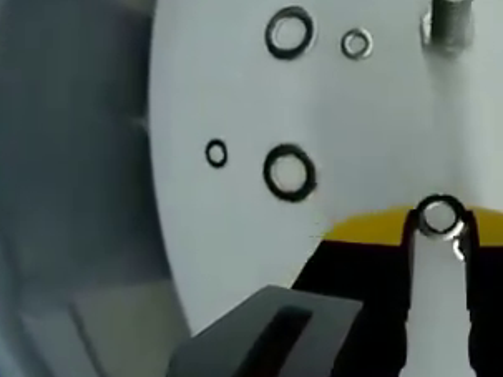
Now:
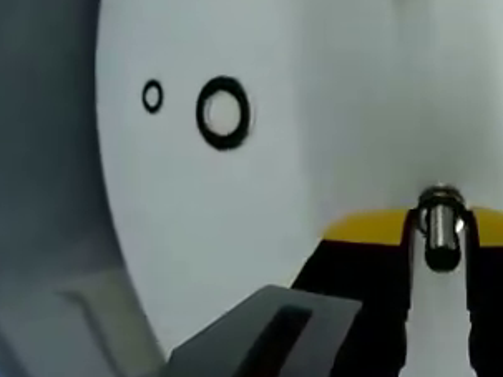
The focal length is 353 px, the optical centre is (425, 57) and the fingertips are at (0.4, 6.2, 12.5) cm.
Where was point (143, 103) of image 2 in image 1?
[206, 158]
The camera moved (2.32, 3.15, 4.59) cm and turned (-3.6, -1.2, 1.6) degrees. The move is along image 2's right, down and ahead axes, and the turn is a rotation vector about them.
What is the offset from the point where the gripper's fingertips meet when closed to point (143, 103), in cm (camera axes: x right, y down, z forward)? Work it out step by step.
Same point in image 1: (206, 158)
Lens distortion: too large to triangulate
Depth by eye ≈ 15.1 cm
Right of the camera ≈ -15.9 cm
Down from the camera ≈ 2.6 cm
From the fingertips = (right, down, depth) - fingertips = (-15.9, 2.6, 15.1) - (0.4, 6.2, 12.5) = (-16.3, -3.6, 2.6) cm
Would closing now pinch that exact spot? no
